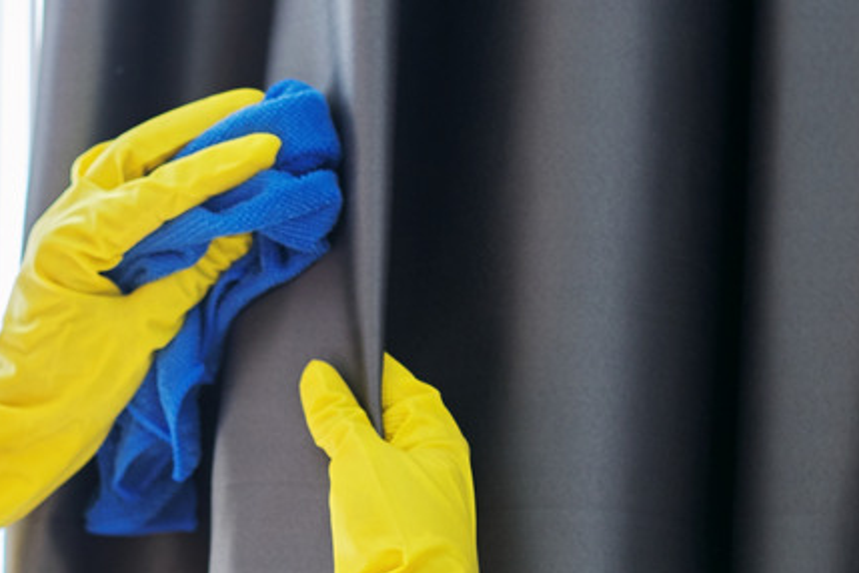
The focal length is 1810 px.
Give the depth of the blue microfiber cloth near (195,349) relative to the camera. Give it in mm.

848

Please report the distance between the lens and point (521,245). Give it in mm.

843

The blue microfiber cloth near (195,349) is how far from point (55,91) in mm?

160

What's the 3D distance point (521,245) to point (621,317) in mm?

63

Is distance camera to point (141,349) smaller than 570 millimeters?

No.

Looking at this photo, what's the depth of point (55,91) in mm?

896

what is distance of point (621,317) to the camera
Give it in mm.

818

